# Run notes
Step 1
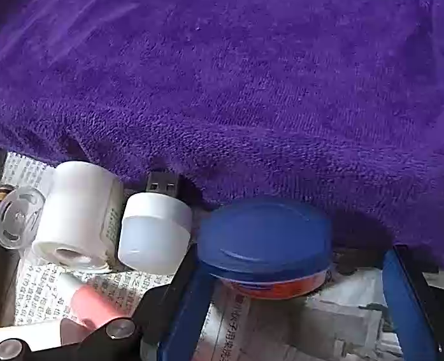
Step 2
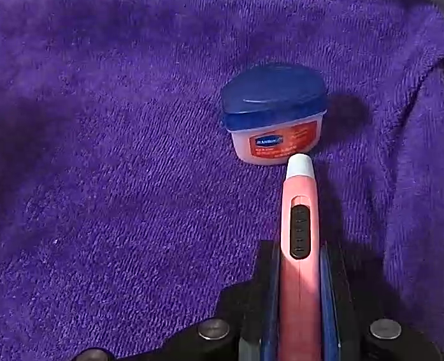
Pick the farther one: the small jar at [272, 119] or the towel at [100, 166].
towel
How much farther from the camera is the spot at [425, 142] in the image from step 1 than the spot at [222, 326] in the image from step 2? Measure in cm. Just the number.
5.3
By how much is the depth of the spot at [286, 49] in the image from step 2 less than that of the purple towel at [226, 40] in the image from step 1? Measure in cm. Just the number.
2.8
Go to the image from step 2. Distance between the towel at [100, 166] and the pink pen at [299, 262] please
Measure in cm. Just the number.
9.5
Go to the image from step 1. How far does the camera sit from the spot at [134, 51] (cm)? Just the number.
19.7
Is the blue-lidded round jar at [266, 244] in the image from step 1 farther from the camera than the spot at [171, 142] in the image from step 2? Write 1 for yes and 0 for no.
0
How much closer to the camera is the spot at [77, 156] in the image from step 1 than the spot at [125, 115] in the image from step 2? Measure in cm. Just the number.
2.7
